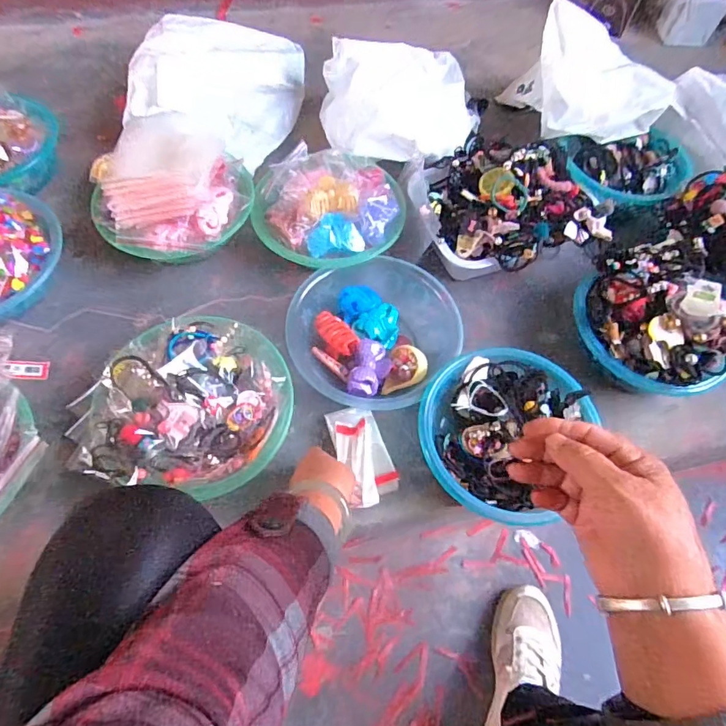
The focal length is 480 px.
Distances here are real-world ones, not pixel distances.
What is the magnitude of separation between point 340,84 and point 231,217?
0.34 m

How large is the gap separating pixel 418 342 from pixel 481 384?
14.5 cm

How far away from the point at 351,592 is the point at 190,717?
1.785 ft

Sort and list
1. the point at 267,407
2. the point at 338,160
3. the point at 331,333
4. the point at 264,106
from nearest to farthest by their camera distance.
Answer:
1. the point at 267,407
2. the point at 331,333
3. the point at 338,160
4. the point at 264,106

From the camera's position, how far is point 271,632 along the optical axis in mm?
306

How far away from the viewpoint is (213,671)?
25.6 centimetres

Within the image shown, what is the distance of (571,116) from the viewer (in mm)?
838

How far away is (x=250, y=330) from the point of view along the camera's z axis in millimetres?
632

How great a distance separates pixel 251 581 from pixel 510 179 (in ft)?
2.13

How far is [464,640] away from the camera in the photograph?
0.71m

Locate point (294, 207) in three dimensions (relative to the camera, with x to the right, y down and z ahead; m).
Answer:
(-0.105, -0.238, 0.730)

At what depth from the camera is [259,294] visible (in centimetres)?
76.4

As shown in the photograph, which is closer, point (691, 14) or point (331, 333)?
point (331, 333)

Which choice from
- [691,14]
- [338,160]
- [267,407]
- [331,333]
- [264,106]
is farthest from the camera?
[691,14]

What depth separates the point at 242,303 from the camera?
0.75 meters

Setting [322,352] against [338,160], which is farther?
[338,160]

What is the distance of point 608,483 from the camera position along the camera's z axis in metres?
0.28

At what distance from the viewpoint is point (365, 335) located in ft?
2.24

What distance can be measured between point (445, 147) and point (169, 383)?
637 mm

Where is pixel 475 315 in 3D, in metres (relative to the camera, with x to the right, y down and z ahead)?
(0.186, -0.078, 0.787)

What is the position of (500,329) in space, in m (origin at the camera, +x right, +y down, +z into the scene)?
(0.224, -0.054, 0.774)

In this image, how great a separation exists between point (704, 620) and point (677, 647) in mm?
20
